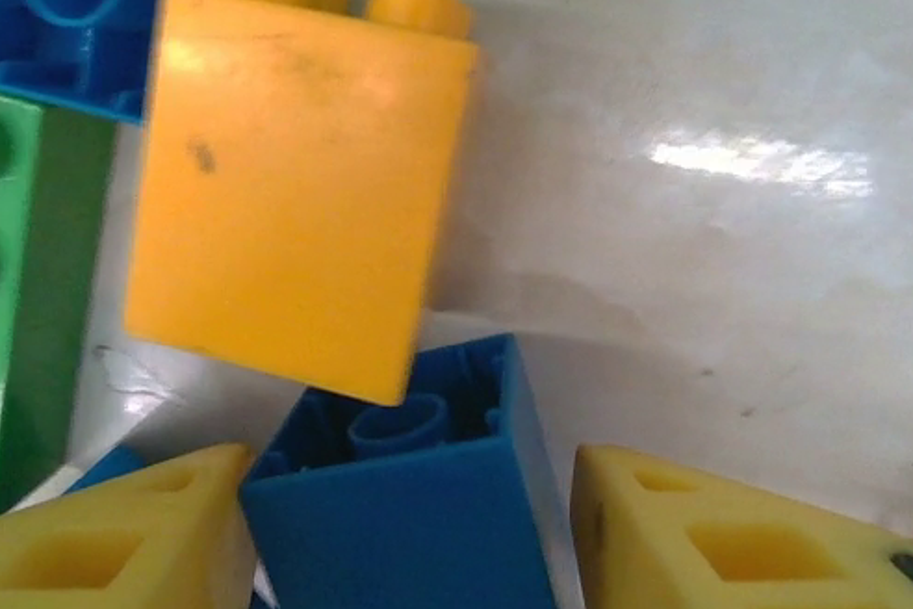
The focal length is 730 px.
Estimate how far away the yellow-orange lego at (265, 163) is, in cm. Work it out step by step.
Real span: about 3.2 cm
Edge pixels: (145, 137), (444, 203)
Span in the image = sqrt((444 - 145)^2 + (203 - 137)^2) = 306 px
Distance = focal length * real span / span in the image = 730 * 3.2 / 306 = 7.6 cm
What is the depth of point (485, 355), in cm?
9.9
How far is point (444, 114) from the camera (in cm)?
7.1
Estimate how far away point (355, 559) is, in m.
0.08
